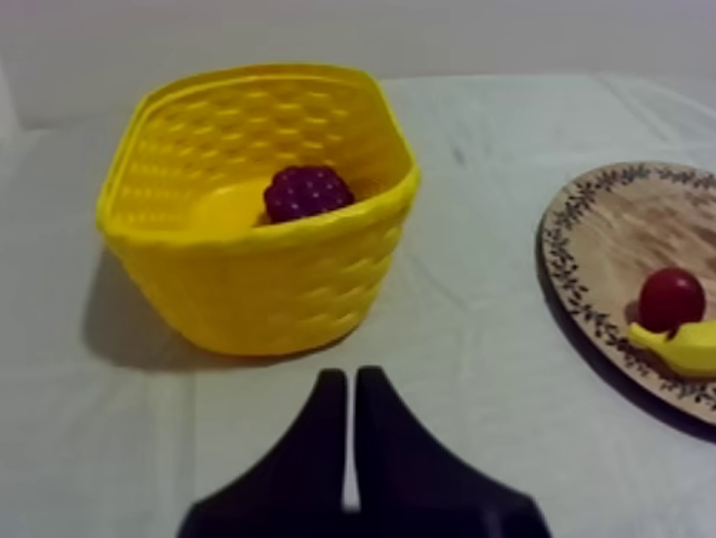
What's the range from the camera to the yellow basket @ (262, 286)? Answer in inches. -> 11.6
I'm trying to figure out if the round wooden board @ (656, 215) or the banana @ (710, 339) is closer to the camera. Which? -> banana
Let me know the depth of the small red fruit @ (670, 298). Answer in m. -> 0.334
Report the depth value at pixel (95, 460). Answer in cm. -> 29.8
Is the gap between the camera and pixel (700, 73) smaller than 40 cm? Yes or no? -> No
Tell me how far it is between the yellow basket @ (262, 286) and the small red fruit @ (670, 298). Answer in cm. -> 26.9
